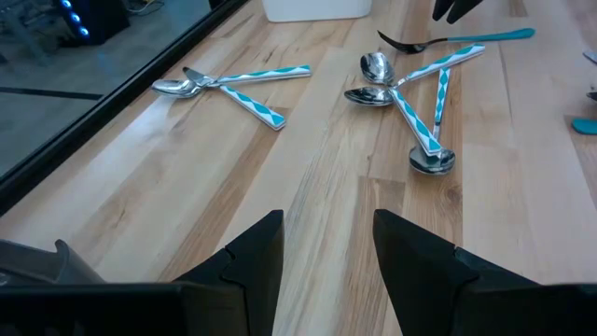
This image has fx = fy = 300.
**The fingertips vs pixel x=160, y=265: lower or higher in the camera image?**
Higher

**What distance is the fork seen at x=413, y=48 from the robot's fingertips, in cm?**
Approx. 36.8 cm

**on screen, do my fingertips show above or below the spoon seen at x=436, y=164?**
Below

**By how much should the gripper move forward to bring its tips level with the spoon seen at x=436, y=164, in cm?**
Approx. 13.3 cm

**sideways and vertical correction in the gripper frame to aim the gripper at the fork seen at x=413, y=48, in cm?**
Right: 13.7 cm, then up: 7.2 cm

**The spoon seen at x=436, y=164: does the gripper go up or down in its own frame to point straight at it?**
Down

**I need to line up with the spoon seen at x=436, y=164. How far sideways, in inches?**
Right: 3.8 in

